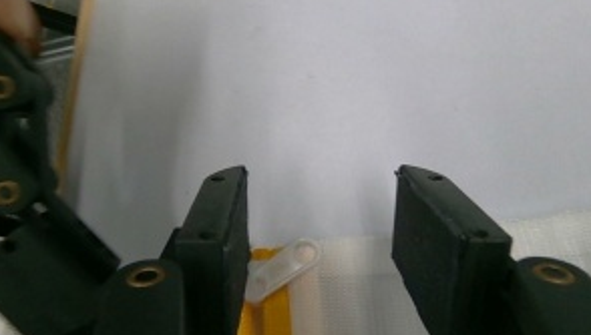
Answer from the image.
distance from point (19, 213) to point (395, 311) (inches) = 3.4
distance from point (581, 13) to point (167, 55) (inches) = 5.3
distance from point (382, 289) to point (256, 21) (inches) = 4.0
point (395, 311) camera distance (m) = 0.105
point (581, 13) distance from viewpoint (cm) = 13.1
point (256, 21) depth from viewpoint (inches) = 6.1
